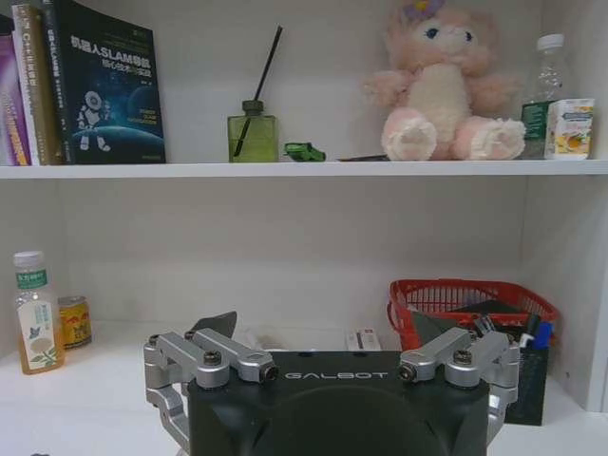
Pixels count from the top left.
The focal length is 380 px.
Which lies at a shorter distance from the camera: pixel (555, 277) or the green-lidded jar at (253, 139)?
Pixel (555, 277)
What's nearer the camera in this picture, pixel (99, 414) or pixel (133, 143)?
Pixel (99, 414)
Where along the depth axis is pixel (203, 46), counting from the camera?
Around 28.2 in
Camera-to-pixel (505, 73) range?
Around 26.0 in
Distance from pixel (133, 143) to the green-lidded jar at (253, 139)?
Around 8.6 in
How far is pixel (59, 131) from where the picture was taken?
Around 23.0 in
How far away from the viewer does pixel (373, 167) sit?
Around 19.2 in
